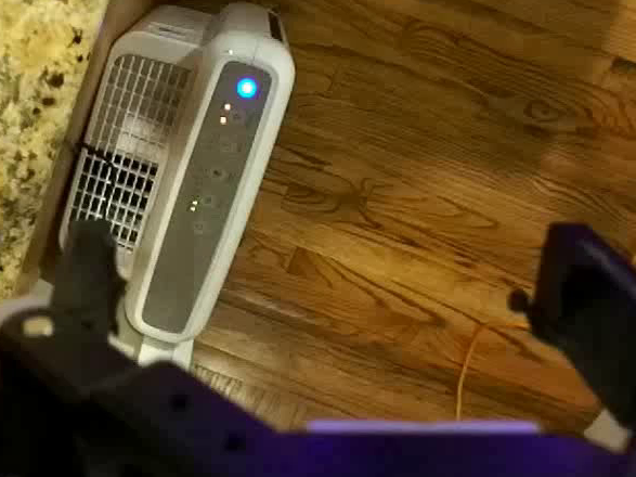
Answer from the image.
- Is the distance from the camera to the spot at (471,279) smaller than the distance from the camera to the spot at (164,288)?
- No
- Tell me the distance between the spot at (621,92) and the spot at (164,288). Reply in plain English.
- ~0.92 meters
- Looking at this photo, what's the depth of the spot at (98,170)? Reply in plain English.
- Around 1.07 meters.
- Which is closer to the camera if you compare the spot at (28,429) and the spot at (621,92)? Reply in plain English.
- The nearer one is the spot at (28,429).
